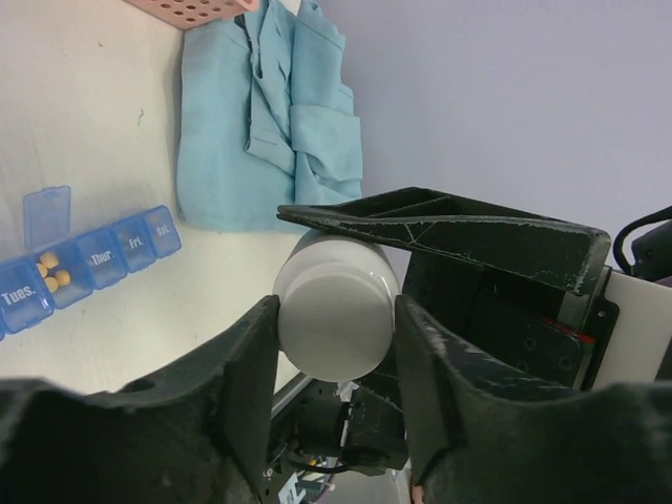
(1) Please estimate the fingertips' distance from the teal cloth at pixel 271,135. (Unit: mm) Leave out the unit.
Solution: 384
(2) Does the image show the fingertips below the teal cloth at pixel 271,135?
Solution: yes
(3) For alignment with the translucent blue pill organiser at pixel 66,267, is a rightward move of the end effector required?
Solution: no
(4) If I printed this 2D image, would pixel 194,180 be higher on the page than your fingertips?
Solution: yes
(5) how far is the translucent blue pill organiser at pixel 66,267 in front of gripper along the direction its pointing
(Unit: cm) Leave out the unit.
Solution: 7.8
